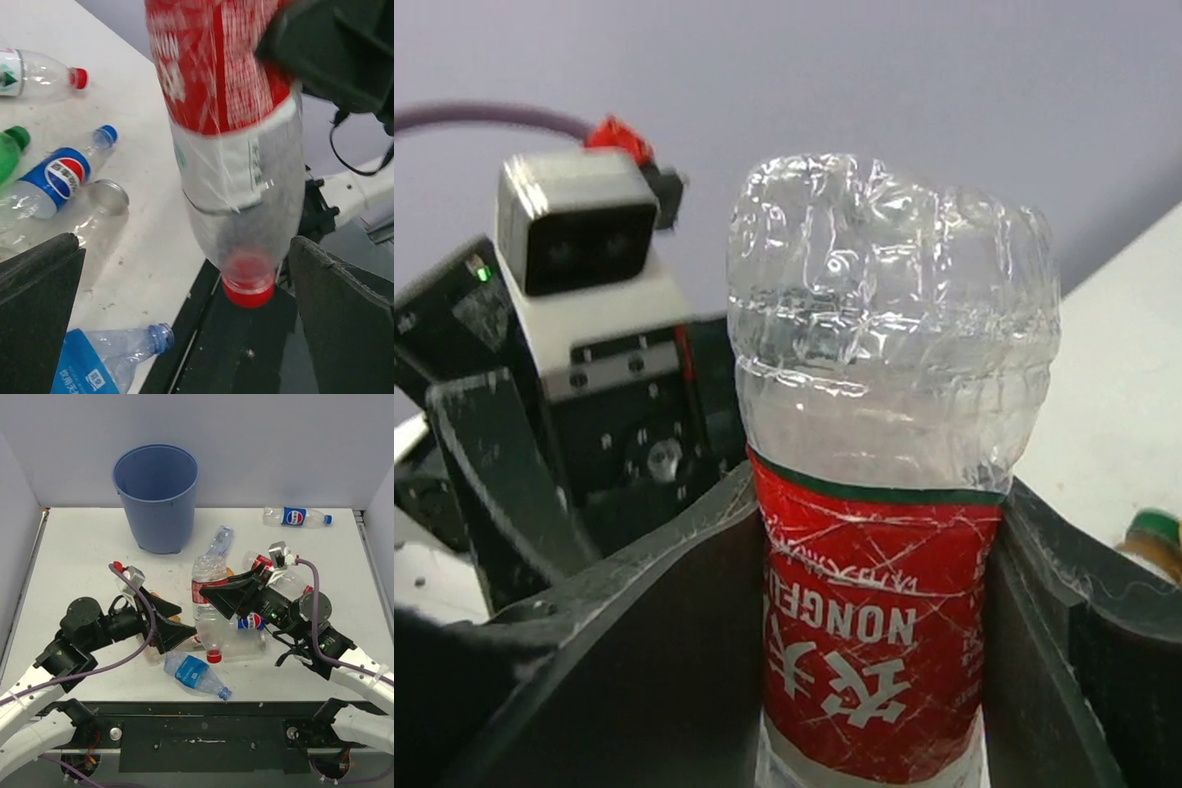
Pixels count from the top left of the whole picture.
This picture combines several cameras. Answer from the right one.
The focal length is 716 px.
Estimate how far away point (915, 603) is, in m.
0.102
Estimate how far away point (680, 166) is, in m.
0.654
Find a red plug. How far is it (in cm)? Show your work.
Pixel: (621, 136)
Opposite edges: (592, 130), (655, 151)
Apparent size = sqrt((655 - 592)^2 + (151 - 130)^2) = 66 px
Real size ≈ 2.0 cm
Distance from the camera = focal length * real size / apparent size = 716 * 2.0 / 66 = 21.7 cm
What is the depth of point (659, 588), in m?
0.082
